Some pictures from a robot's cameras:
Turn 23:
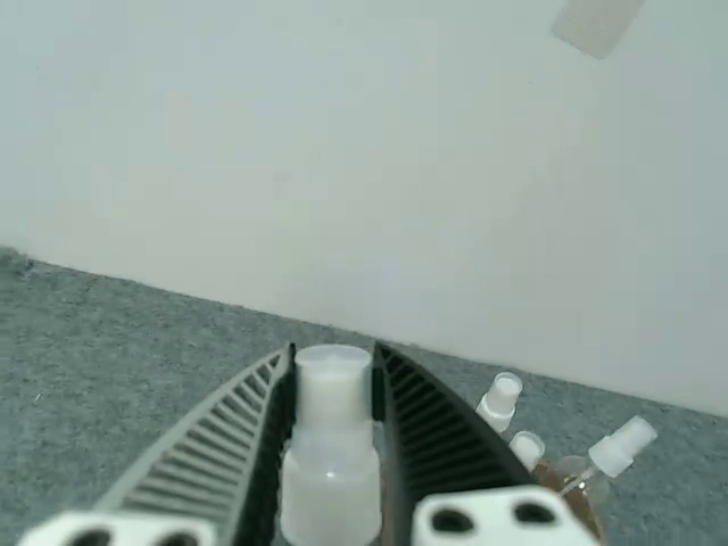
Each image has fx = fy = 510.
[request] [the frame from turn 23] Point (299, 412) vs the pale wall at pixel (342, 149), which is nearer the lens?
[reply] point (299, 412)
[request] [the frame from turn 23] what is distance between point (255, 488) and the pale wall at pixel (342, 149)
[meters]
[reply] 0.367 m
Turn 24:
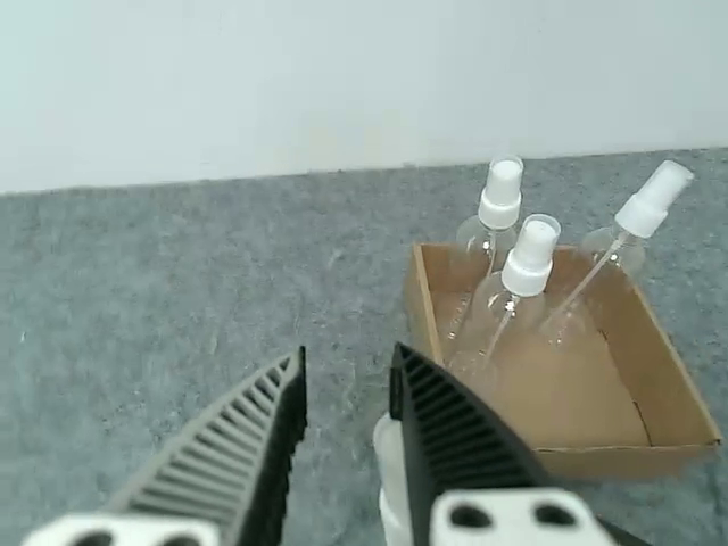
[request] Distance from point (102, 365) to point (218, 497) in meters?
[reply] 0.265 m
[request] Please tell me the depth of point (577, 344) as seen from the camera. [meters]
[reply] 0.352 m
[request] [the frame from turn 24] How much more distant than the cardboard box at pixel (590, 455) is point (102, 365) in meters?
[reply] 0.047 m
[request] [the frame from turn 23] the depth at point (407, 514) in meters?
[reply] 0.079 m
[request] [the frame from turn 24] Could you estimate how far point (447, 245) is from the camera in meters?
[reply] 0.333 m
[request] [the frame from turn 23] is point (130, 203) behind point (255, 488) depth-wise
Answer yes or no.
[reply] yes
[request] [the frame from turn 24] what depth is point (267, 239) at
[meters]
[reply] 0.378 m
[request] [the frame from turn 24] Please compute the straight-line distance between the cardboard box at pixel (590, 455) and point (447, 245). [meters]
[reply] 0.146 m
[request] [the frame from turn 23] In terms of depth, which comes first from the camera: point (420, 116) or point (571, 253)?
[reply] point (420, 116)
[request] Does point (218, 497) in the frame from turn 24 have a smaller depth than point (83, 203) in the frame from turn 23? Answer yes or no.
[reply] yes
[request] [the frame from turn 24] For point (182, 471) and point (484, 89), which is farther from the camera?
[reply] point (484, 89)
